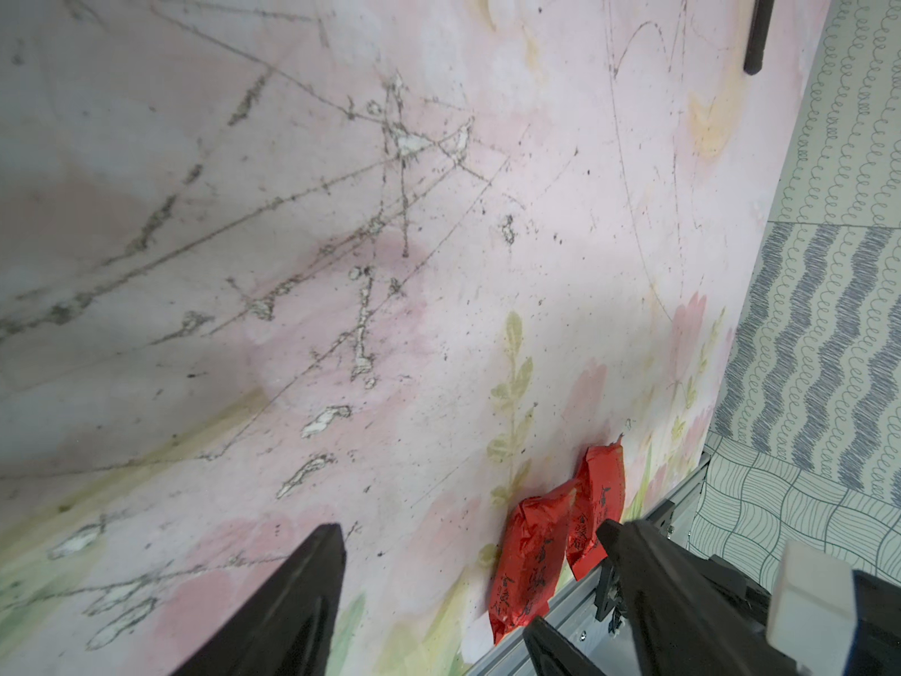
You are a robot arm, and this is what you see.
Query: How far should the end effector advance along its axis to be level with the red packet near 535,536?
Result: Close to 3.4 inches.
Query: Is the red packet near 535,536 right of the gripper or left of it?
Result: That's right.
